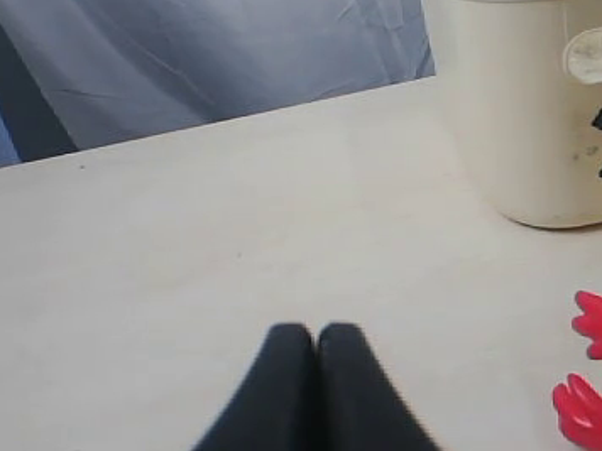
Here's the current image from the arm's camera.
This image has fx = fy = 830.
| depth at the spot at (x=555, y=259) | 17.9 in |
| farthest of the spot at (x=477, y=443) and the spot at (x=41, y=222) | the spot at (x=41, y=222) |
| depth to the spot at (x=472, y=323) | 16.7 in |
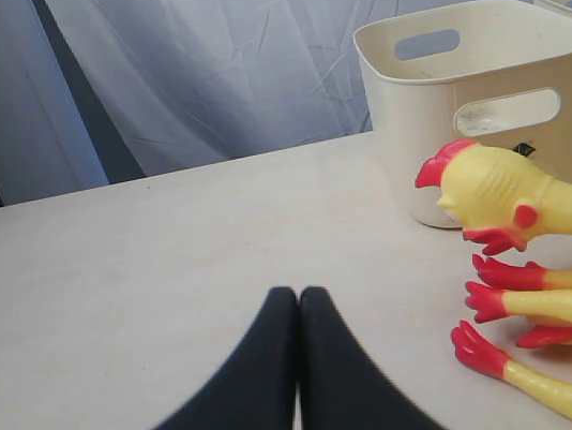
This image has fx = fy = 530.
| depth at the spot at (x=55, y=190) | 43.5 in |
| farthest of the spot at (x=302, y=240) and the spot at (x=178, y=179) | the spot at (x=178, y=179) |
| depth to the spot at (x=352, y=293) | 16.9 in |
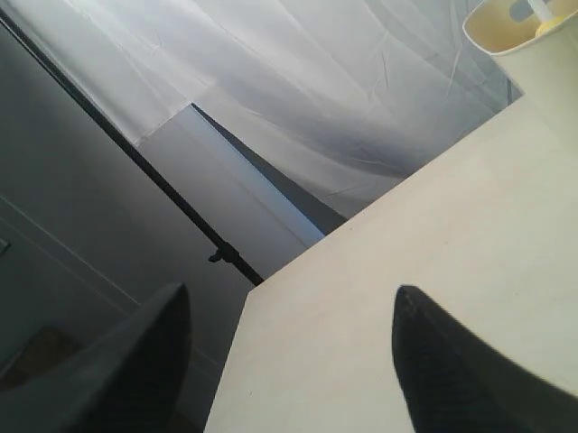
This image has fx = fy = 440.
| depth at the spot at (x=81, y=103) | 33.4 in |
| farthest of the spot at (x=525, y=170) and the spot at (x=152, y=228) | the spot at (x=152, y=228) |
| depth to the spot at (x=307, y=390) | 19.0 in |
